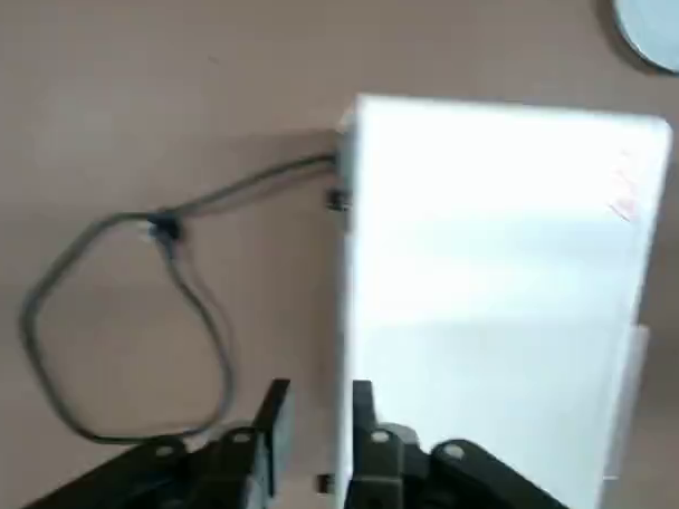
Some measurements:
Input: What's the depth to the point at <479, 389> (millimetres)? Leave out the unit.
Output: 294
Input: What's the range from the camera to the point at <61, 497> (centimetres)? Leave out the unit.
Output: 8.6
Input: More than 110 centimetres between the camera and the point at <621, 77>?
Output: no
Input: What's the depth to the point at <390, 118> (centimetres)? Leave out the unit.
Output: 25.4
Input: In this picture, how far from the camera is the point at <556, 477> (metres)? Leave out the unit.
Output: 0.314
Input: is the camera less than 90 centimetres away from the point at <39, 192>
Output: yes
